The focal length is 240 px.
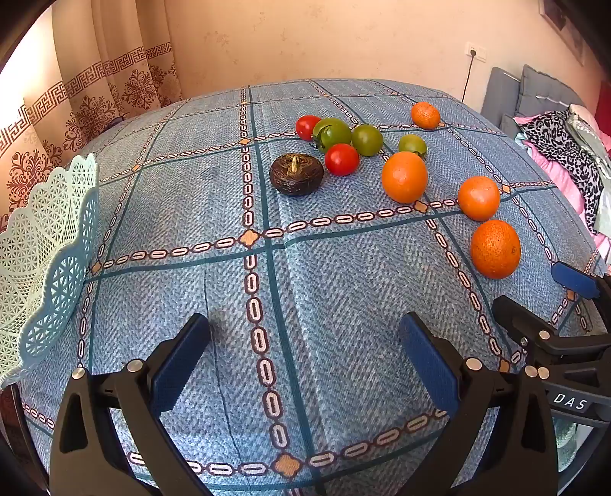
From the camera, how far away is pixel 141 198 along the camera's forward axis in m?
0.168

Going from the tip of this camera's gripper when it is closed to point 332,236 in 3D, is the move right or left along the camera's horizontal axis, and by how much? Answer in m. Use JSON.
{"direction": "right", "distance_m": 0.018}

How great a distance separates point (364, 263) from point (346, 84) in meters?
0.396

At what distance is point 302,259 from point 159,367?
0.303ft

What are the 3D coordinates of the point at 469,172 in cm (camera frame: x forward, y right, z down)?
(18.6, 17.0, -7.9)

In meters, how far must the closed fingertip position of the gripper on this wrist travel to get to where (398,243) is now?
0.073

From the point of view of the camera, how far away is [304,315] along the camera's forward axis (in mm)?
114

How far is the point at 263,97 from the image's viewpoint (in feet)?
0.999

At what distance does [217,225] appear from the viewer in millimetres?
151

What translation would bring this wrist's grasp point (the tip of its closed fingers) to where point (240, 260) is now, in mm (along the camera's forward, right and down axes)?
(5, -36, -29)

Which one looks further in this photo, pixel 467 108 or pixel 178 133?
pixel 467 108

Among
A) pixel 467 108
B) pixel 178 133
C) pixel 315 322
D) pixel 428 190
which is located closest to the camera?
pixel 315 322

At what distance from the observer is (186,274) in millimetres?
128

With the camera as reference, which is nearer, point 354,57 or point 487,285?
point 487,285

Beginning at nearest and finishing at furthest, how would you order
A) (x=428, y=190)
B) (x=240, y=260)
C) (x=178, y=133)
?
(x=240, y=260), (x=428, y=190), (x=178, y=133)

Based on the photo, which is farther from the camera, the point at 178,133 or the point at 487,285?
the point at 178,133

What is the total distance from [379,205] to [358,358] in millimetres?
106

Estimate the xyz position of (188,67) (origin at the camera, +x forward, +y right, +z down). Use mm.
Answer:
(697, -496, -796)

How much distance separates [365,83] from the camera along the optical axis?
1.194 feet

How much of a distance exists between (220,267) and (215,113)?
0.815 feet

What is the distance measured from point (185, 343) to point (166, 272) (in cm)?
6.3

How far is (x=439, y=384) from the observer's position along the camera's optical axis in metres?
0.064

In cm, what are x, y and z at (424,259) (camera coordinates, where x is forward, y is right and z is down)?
(13.1, 7.5, 0.5)

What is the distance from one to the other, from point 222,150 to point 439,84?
131.2 cm

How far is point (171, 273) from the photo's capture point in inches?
5.03

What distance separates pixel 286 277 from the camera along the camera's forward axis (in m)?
0.127

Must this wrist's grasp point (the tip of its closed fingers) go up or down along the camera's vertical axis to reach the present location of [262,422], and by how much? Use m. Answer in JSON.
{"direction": "down", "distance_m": 0.042}
